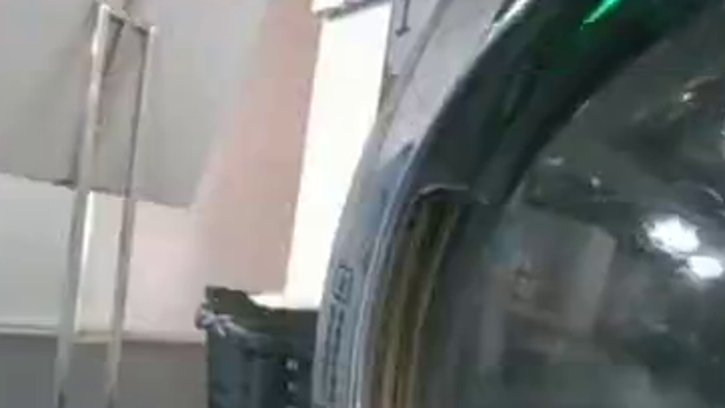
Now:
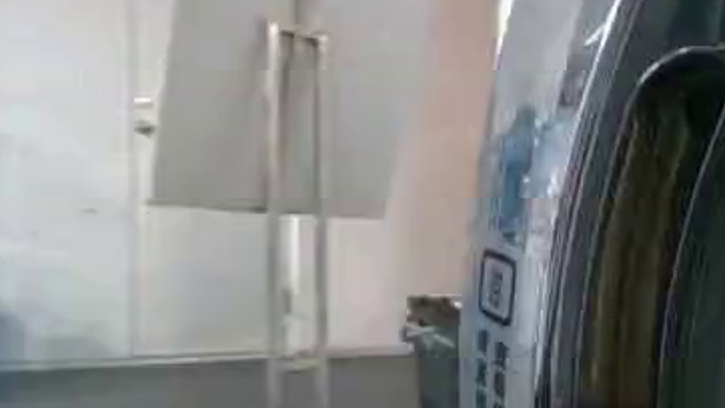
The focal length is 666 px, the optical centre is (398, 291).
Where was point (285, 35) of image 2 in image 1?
[114, 20]
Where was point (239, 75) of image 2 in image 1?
[61, 49]
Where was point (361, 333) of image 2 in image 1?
[150, 317]
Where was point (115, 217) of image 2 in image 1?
out of view
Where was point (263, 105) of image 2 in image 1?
[83, 82]
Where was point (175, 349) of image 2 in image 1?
out of view
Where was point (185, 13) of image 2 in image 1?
out of view
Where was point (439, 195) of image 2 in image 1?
[245, 190]
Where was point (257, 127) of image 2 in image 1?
[74, 103]
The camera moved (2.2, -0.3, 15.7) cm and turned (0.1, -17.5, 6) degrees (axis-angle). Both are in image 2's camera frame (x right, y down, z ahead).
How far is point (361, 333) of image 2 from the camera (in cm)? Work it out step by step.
In image 1: (150, 317)
Lens distortion: small
Without the rotation = (150, 317) rotated by (-0.1, 17.5, -6) degrees = (367, 330)
Shift in x = 367 - 361 = 6 px, too small to triangulate
Estimated depth: about 327.8 cm
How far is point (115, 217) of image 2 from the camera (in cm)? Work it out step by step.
In image 1: out of view, so can't triangulate
Estimated depth: about 301.7 cm
